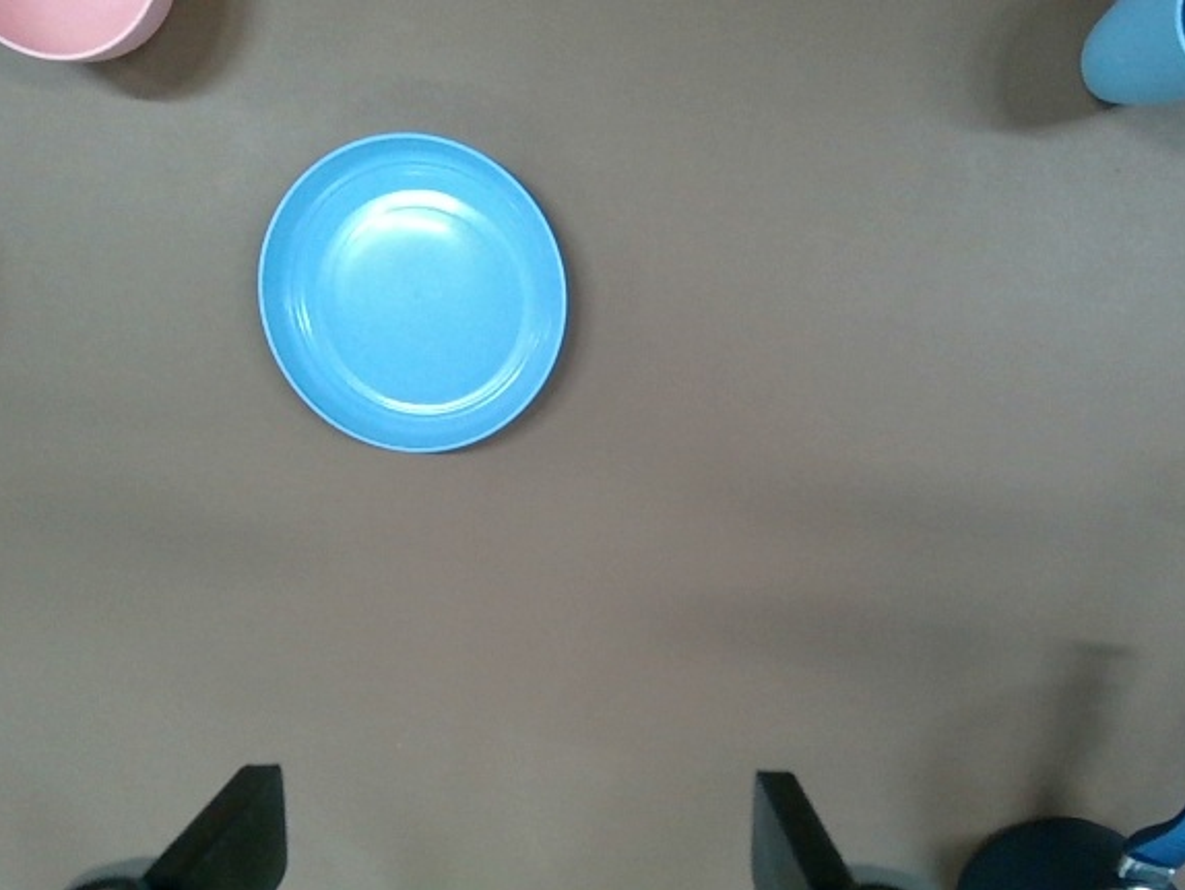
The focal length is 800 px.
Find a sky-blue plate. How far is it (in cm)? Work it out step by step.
Position in the image: (413, 290)
Edges: (412, 135), (412, 453)
Span in the image = 453 - 135 = 318 px
Physical span: about 20.0 cm
Depth = focal length * physical span / span in the image = 800 * 20.0 / 318 = 50.3 cm
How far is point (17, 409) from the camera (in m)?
0.560
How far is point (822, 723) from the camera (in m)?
0.596
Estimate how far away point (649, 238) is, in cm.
51.4
